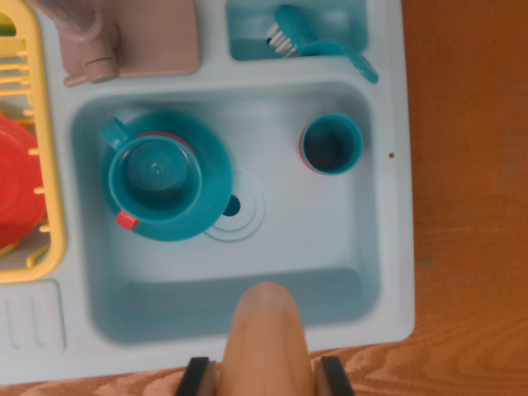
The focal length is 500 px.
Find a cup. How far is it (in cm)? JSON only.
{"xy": [154, 176], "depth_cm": 36.8}
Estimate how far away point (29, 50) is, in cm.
31.2
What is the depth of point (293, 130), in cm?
39.9
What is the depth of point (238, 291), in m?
0.408
